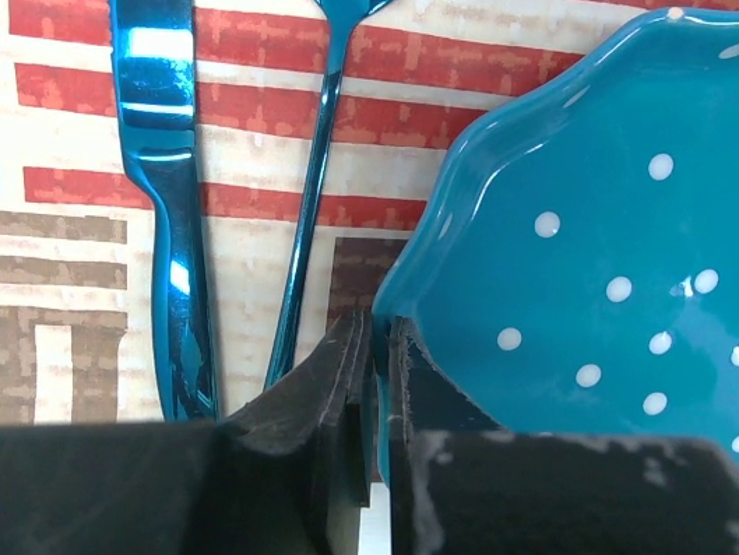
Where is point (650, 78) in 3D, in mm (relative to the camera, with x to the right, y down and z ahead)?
(77, -55, 144)

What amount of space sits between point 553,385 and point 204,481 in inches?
6.31

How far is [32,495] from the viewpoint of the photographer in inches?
1.30

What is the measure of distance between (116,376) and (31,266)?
4.0 cm

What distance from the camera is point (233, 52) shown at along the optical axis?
0.141 meters

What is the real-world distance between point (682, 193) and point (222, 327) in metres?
0.143

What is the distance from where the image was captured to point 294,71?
0.143m

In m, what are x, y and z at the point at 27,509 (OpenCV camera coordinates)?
(-0.020, 0.013, 0.033)

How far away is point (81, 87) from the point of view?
0.142m

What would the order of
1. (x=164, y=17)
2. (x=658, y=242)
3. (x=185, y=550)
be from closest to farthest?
1. (x=185, y=550)
2. (x=164, y=17)
3. (x=658, y=242)

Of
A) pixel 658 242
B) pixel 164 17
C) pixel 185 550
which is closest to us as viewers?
pixel 185 550

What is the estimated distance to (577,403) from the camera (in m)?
0.179

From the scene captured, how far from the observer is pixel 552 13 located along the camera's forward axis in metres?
0.142

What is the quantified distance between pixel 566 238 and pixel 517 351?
0.127 ft

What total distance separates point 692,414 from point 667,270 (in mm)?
57

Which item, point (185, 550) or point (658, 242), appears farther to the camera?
point (658, 242)

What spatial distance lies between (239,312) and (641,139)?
0.418 ft

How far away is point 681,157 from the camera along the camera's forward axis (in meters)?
0.153

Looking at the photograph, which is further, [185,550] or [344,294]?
[344,294]

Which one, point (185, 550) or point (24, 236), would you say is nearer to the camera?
point (185, 550)

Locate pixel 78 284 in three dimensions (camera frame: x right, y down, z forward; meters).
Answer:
(-0.082, 0.002, 0.159)

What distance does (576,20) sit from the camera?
0.143 m

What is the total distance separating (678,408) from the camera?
0.603 feet
